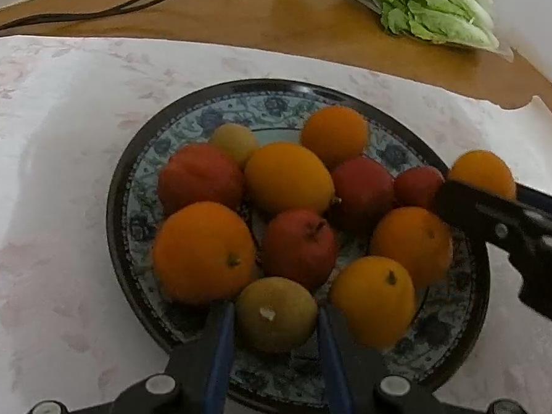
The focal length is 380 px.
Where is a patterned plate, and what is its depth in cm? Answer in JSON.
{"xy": [282, 386], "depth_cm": 11.9}
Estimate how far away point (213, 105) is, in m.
0.189
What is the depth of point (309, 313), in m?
0.119
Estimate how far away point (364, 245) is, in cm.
16.3
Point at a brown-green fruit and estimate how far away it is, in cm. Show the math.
Position in the image: (276, 311)
Opposite edges: (276, 277), (276, 353)
Size in pixels = 353 − 277 = 76 px
Physical size ≈ 2.5 cm
Depth = focal length × physical size ÷ size in pixels = 380 × 2.5 ÷ 76 = 12.5 cm
